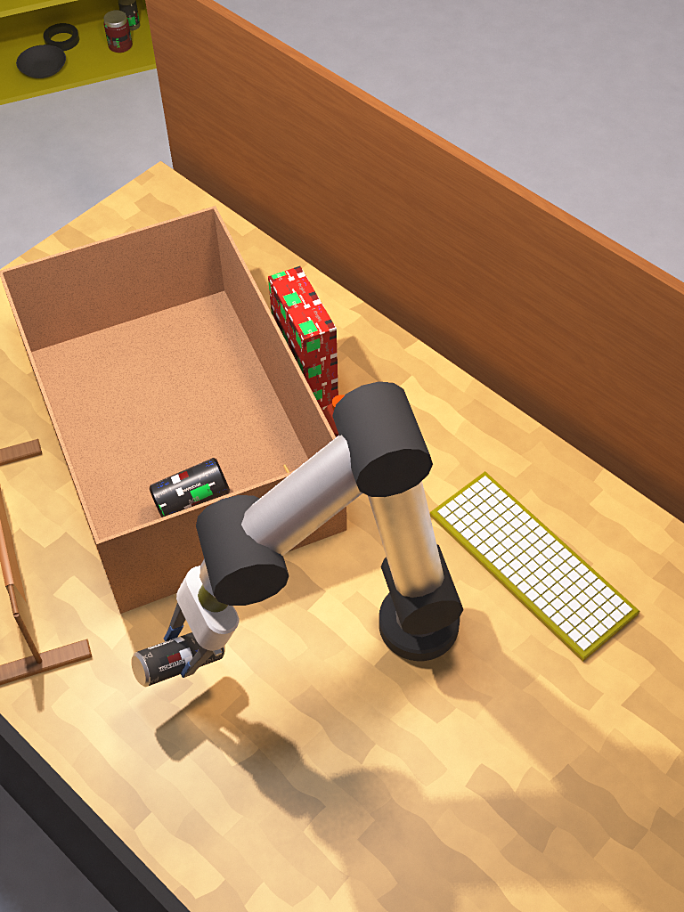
1. Is the separation between the keyboard at pixel (x=534, y=565) and the camera under 1.5 meters?
A. Yes
B. No
B
2. Is the separation between the box at pixel (x=306, y=331) and the camera under 4.1 meters?
A. Yes
B. No
A
3. Is the separation between the can at pixel (x=190, y=487) and the camera under 3.3 meters?
A. No
B. Yes
B
4. Is the separation between point (x=132, y=366) and the camera under 4.9 meters?
A. Yes
B. No
A
5. Is the separation between point (x=562, y=844) and the camera under 0.8 meters?
A. Yes
B. No
B
6. Is the separation between point (x=131, y=492) and the camera under 5 meters?
A. No
B. Yes
B
7. depth from camera for point (x=68, y=225)
A. 2.5 meters
B. 15.5 meters
C. 4.6 meters
D. 8.5 meters
A
